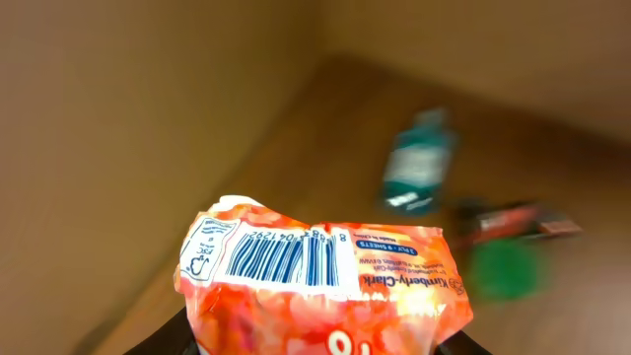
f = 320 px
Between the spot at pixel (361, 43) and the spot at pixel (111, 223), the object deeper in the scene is the spot at pixel (361, 43).
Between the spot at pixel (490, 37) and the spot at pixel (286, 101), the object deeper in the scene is the spot at pixel (286, 101).
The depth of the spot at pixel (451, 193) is 18.8 inches.
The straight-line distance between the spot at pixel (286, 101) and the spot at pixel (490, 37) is 13.7 inches.
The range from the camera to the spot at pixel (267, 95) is 21.5 inches.
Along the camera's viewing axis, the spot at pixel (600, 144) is 18.4 inches out.
